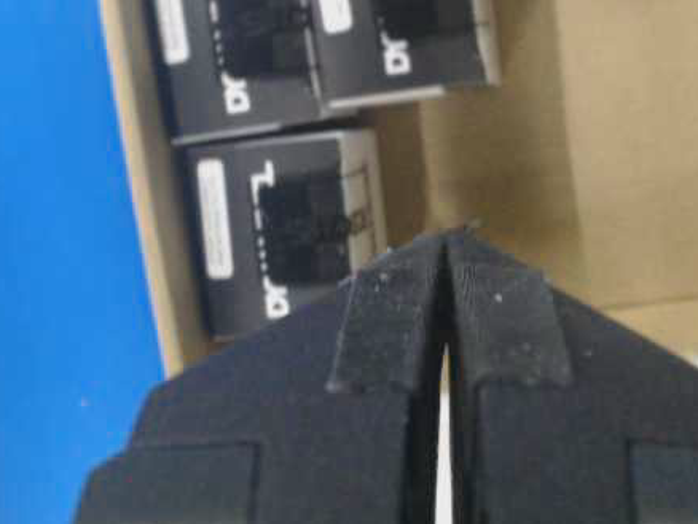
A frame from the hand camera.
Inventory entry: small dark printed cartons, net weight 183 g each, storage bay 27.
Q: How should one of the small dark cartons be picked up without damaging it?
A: Grasp it gently by two opposite sides so that the packaging is not crushed.
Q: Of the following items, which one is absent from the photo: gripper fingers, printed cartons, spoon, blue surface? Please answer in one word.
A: Spoon
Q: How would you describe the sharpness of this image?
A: Soft and somewhat blurry
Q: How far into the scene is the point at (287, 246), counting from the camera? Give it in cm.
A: ~30.9 centimeters
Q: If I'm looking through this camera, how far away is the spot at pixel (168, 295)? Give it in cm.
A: ~30.4 centimeters
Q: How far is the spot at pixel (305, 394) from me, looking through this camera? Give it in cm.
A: ~9.2 centimeters
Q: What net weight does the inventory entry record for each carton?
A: 183 g
